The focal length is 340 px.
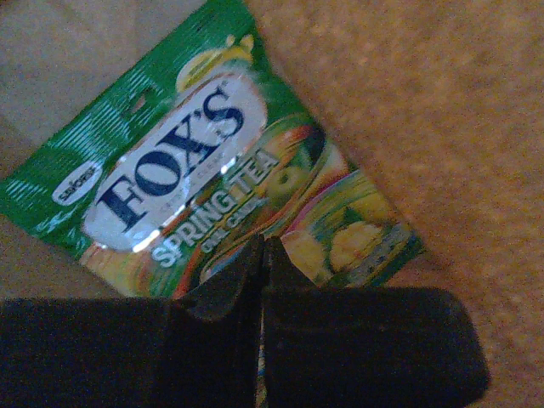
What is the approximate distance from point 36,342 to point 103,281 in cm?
14.4

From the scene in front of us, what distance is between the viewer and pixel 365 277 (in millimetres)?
180

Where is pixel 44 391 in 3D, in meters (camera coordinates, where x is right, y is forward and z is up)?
(-0.024, 0.034, -0.020)

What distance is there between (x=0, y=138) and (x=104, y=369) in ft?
0.557

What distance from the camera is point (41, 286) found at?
150mm

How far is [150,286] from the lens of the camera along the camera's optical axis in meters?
0.164

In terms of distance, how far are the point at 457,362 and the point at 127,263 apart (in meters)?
0.159

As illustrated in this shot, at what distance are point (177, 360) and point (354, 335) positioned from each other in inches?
0.82

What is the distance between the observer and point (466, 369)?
3.5cm

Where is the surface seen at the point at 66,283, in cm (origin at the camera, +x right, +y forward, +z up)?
(-10.0, 15.6, -3.9)

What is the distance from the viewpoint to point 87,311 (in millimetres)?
37

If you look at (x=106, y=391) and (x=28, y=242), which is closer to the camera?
(x=106, y=391)

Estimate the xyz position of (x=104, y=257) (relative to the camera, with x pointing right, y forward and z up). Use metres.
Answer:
(-0.085, 0.163, -0.028)

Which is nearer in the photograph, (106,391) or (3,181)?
(106,391)

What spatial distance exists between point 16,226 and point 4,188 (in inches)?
0.72

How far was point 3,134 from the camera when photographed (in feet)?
0.509

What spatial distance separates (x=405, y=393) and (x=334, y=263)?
0.144 m

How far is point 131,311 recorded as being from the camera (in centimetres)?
3.7

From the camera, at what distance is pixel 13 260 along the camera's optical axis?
14.5 cm

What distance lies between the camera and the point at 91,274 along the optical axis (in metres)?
0.163
